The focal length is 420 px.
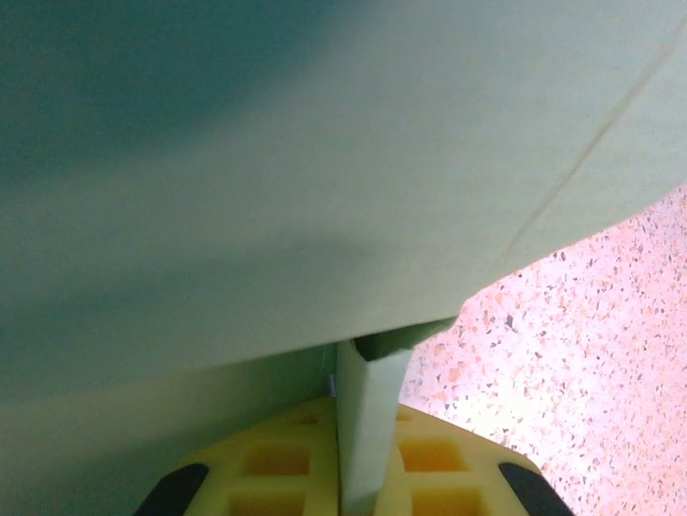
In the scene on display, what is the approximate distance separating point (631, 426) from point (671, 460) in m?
0.053

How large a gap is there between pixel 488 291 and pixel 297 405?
0.066 metres

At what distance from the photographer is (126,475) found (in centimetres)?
7.2

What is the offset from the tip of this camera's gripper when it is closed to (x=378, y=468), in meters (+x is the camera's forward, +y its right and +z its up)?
(-0.039, 0.003, 0.008)

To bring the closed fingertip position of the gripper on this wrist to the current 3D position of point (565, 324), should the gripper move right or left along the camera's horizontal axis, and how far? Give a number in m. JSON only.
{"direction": "right", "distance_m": 0.075}

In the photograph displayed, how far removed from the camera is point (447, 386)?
115 millimetres

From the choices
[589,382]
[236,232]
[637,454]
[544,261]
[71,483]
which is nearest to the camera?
[236,232]

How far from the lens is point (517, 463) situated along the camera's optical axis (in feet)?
0.205

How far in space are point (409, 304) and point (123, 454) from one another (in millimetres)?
57

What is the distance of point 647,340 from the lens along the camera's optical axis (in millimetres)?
184

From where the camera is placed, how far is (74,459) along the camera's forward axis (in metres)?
0.068

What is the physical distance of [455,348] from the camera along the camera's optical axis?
0.379 ft

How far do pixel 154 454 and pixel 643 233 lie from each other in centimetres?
19.6

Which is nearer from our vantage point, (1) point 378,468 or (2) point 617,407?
(1) point 378,468

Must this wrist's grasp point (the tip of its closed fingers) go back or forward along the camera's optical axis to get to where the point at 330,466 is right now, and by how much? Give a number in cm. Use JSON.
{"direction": "back", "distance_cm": 3.0}

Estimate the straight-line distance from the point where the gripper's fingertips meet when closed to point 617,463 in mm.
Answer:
148

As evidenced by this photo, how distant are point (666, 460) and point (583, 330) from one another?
0.111 m

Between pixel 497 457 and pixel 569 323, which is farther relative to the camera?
pixel 569 323

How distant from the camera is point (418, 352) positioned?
10.8 cm

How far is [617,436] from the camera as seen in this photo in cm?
17.3

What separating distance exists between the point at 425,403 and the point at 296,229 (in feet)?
0.264

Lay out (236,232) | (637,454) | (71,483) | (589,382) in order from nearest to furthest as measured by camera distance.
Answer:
(236,232), (71,483), (589,382), (637,454)

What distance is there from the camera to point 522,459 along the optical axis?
6.4 cm

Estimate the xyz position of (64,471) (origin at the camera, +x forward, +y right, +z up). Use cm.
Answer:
(6.8, -4.6, -3.4)

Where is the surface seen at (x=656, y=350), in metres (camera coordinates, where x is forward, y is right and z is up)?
(0.190, 0.142, -0.040)

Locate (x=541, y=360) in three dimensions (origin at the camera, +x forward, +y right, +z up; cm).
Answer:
(13.9, 6.5, -3.3)

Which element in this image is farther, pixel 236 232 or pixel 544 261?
pixel 544 261
